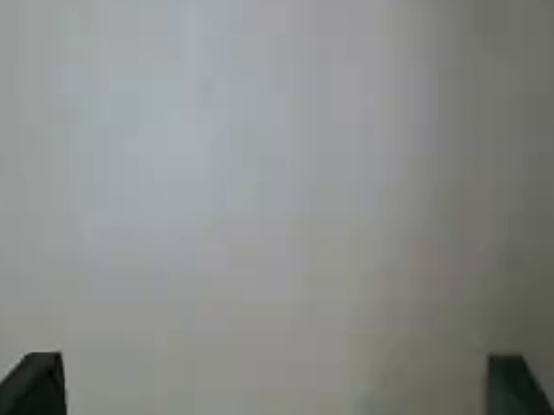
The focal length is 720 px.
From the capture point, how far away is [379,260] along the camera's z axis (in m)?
0.654

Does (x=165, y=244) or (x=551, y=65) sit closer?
(x=551, y=65)

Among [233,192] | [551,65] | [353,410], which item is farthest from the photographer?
[353,410]

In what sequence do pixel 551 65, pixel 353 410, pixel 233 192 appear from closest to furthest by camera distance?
pixel 551 65
pixel 233 192
pixel 353 410

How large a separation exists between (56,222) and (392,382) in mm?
348

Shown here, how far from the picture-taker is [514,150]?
0.607 meters

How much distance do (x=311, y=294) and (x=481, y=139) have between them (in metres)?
0.209

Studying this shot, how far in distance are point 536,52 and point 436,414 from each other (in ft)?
1.178

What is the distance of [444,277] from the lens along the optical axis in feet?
2.152

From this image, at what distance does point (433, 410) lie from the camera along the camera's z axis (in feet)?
2.322

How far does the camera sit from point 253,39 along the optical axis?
0.589 m

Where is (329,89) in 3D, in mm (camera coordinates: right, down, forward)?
(45, -100, 600)

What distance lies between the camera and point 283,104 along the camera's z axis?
1.994 feet

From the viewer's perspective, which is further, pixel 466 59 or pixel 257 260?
pixel 257 260

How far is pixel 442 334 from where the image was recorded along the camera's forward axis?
67.7 cm

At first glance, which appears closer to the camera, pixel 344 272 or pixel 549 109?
pixel 549 109

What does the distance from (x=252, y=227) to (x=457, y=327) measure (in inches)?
8.38

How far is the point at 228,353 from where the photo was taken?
700mm

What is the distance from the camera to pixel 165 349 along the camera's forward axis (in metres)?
0.703

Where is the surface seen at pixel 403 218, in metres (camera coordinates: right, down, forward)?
(0.113, 0.009, 0.638)

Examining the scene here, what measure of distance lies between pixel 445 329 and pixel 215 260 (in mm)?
223

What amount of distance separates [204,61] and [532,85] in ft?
0.912

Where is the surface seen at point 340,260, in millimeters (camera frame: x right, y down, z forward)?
(58, 47, 657)
